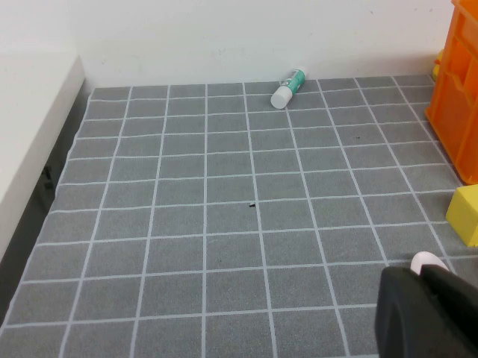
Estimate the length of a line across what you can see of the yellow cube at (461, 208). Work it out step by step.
Actual span ≈ 4.2 cm
Edge pixels: (461, 187), (461, 239)
Span in the image = 239 - 187 = 52 px
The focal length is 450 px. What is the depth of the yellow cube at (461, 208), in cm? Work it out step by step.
Depth = focal length * actual span / span in the image = 450 * 4.2 / 52 = 36.3 cm
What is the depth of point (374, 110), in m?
0.516
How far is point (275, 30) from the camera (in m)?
0.529
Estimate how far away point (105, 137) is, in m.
0.477
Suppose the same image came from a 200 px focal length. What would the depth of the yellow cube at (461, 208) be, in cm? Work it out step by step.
Depth = focal length * actual span / span in the image = 200 * 4.2 / 52 = 16.2 cm
